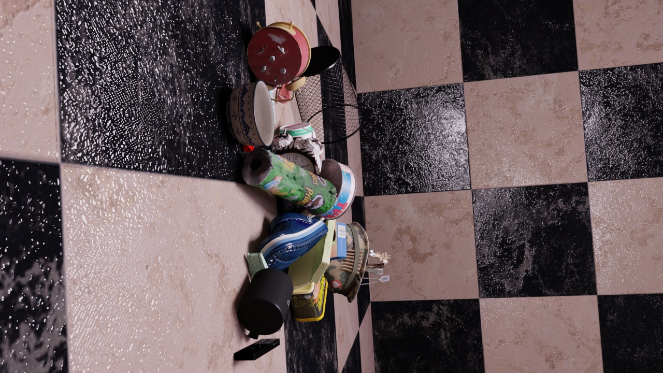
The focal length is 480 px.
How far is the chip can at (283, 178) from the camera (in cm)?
92.2
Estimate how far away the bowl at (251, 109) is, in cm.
82.5
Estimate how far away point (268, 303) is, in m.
0.791
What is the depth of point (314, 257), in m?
1.084
